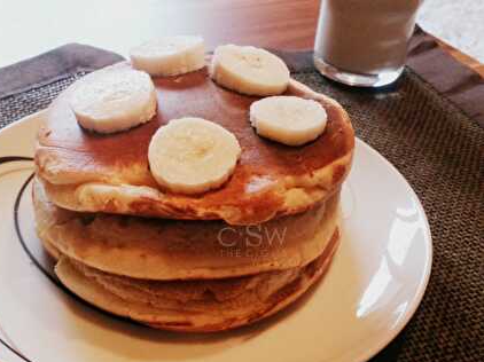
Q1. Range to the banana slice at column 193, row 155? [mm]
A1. ~327 mm

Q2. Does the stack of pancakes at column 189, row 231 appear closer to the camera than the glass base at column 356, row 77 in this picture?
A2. Yes

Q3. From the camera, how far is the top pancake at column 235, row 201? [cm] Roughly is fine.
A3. ~32 cm

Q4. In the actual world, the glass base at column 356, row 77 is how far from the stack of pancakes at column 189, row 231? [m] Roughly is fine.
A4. ~0.23 m

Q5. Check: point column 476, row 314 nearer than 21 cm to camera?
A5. No

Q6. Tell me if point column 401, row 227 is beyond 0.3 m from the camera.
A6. Yes

